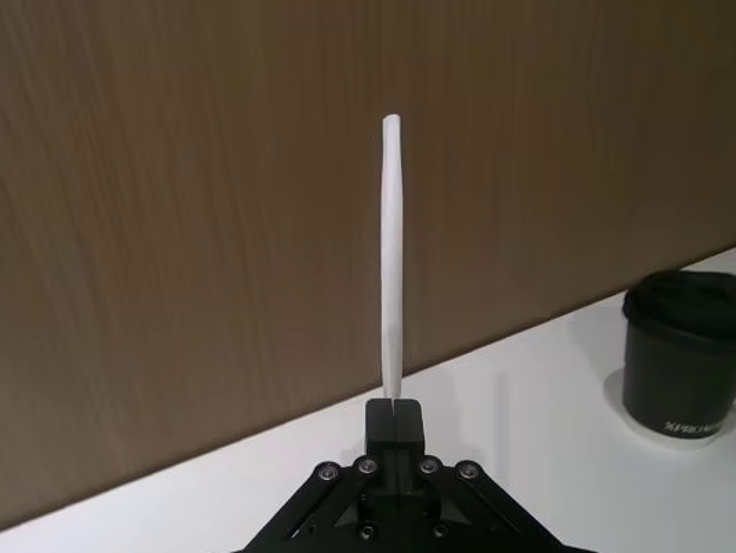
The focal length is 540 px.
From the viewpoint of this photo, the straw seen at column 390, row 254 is 212mm away.
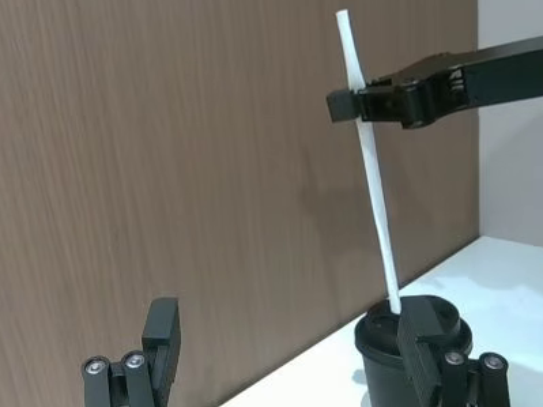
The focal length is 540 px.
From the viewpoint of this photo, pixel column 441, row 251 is 772mm away.
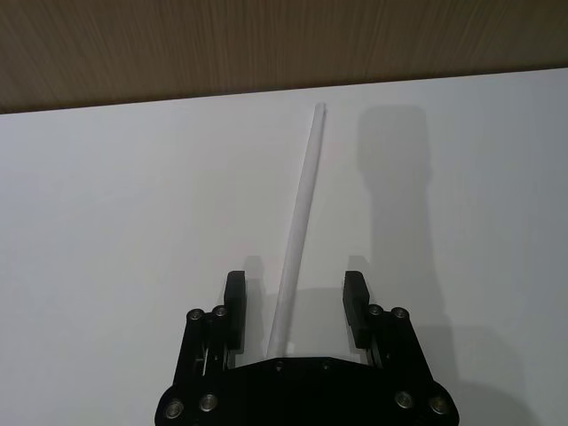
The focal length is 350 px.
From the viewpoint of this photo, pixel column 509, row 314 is 176mm away.
